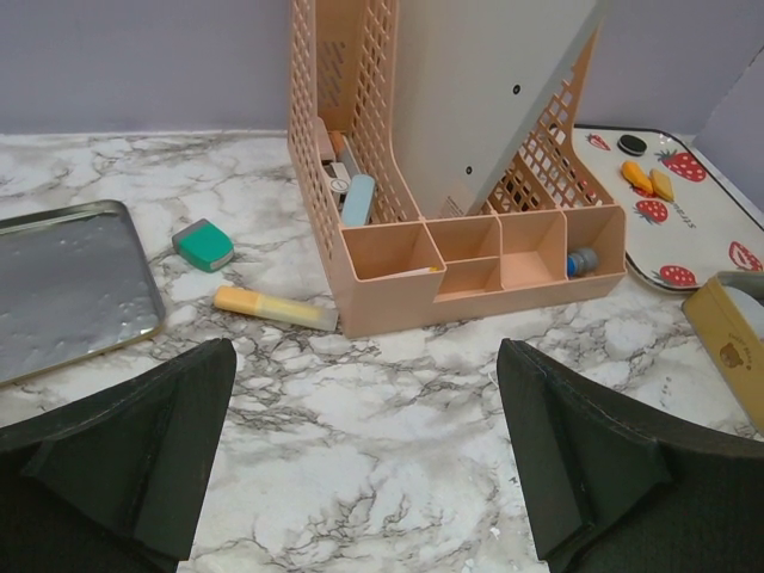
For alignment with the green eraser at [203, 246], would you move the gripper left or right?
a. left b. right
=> a.
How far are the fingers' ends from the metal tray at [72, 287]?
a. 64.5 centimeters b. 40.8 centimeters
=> b.
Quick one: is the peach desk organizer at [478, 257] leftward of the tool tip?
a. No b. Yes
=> a.
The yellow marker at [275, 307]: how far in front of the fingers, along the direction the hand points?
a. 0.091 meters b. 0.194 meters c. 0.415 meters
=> b.
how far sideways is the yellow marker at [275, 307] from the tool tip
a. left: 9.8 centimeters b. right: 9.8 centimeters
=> a.
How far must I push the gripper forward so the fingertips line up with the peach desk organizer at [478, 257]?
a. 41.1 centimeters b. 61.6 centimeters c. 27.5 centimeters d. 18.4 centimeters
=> c.
